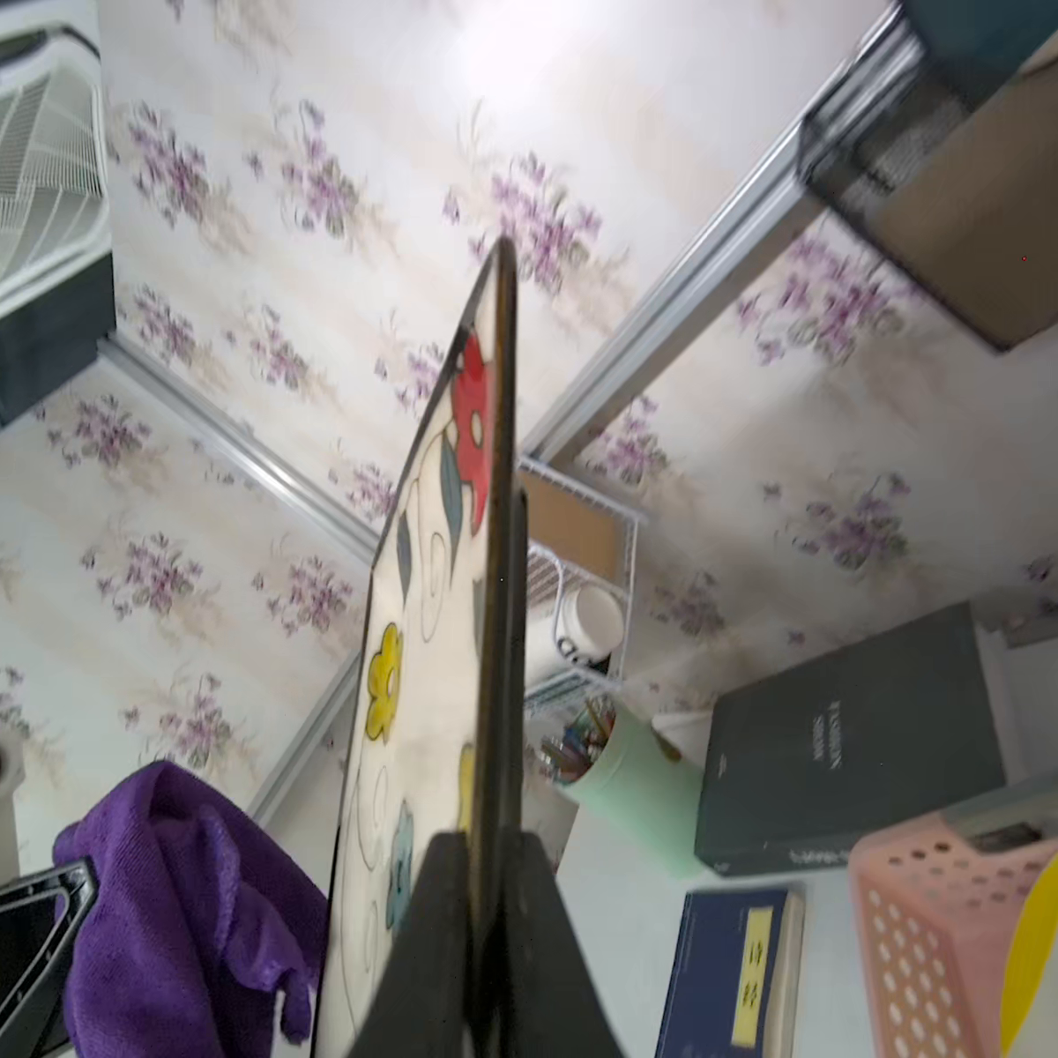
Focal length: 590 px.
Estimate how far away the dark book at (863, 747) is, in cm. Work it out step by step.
Actual size ≈ 27.7 cm
Opposite edges: (699, 813), (1004, 691)
Size in the image = √((1004 - 699)² + (813 - 691)²) = 328 px
Distance from the camera = focal length × actual size / size in the image = 590 × 27.7 / 328 = 49.8 cm
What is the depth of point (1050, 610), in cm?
48.6
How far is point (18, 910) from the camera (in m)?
0.245
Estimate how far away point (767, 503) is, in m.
0.565
